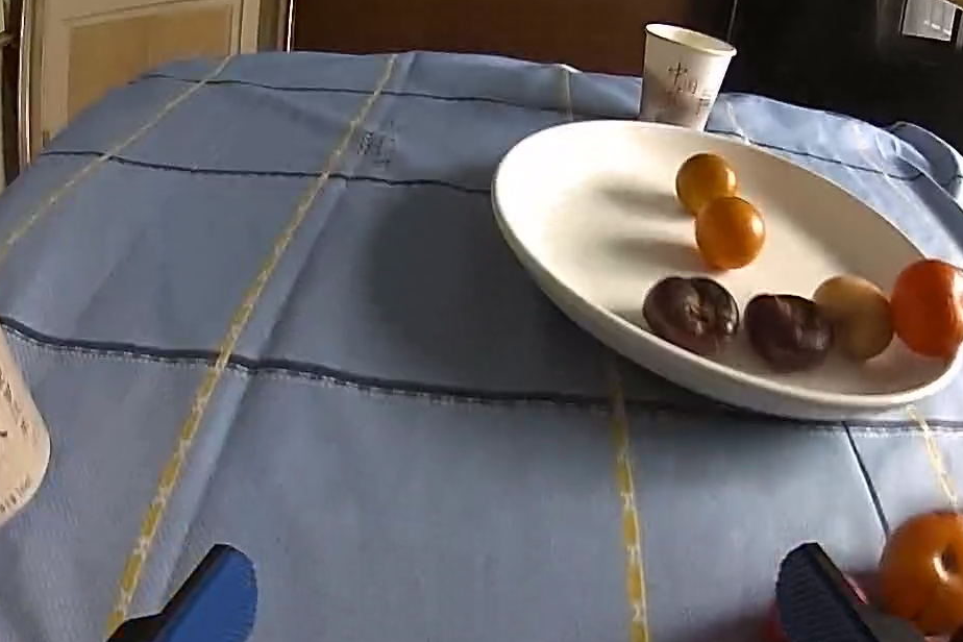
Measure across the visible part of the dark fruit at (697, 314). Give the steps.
Actual size ≈ 3.9 cm
Endpoints: (651, 291), (735, 333)
Size in the image = sqrt((735 - 651)^2 + (333 - 291)^2) = 94 px
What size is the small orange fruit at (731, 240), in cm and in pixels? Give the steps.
Actual size ≈ 3.7 cm
Endpoints: (725, 196), (735, 268)
Size in the image = sqrt((735 - 725)^2 + (268 - 196)^2) = 73 px
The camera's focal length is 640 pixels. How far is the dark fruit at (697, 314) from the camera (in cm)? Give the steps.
Distance = focal length * actual size / size in the image = 640 * 3.9 / 94 = 26.6 cm
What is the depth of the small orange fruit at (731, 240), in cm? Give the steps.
Distance = focal length * actual size / size in the image = 640 * 3.7 / 73 = 32.4 cm
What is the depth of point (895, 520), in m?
0.222
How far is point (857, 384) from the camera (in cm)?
26.3
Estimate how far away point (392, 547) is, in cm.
19.3
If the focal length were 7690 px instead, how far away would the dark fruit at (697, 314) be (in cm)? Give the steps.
Distance = focal length * actual size / size in the image = 7690 * 3.9 / 94 = 319.1 cm
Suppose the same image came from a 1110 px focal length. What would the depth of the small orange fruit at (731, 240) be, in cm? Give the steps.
Distance = focal length * actual size / size in the image = 1110 * 3.7 / 73 = 56.3 cm
